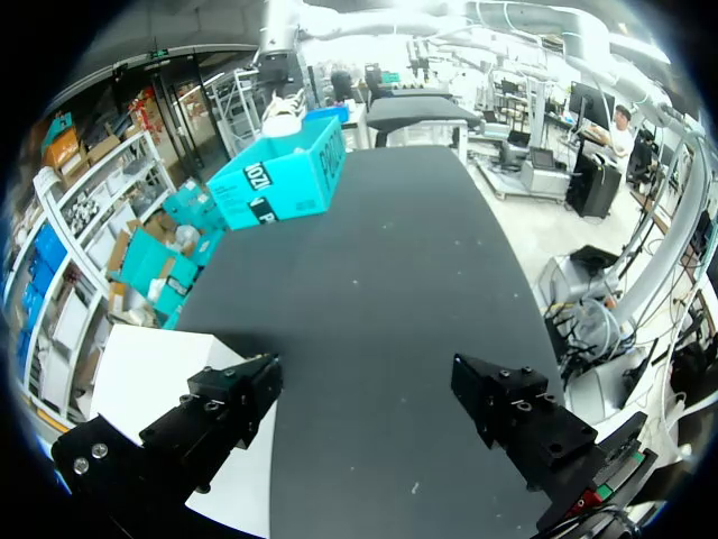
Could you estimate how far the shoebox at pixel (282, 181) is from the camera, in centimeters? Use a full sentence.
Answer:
From the viewpoint of this photo, the shoebox at pixel (282, 181) is 46.5 centimeters away.
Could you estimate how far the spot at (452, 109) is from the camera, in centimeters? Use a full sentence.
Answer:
From the viewpoint of this photo, the spot at (452, 109) is 125.9 centimeters away.
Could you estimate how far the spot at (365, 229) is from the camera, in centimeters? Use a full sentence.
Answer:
From the viewpoint of this photo, the spot at (365, 229) is 46.8 centimeters away.
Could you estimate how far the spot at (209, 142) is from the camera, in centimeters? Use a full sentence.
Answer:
From the viewpoint of this photo, the spot at (209, 142) is 280.7 centimeters away.
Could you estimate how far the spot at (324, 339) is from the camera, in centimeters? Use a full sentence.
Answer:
From the viewpoint of this photo, the spot at (324, 339) is 32.5 centimeters away.
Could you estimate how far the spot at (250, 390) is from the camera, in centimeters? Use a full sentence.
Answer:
From the viewpoint of this photo, the spot at (250, 390) is 7.3 centimeters away.
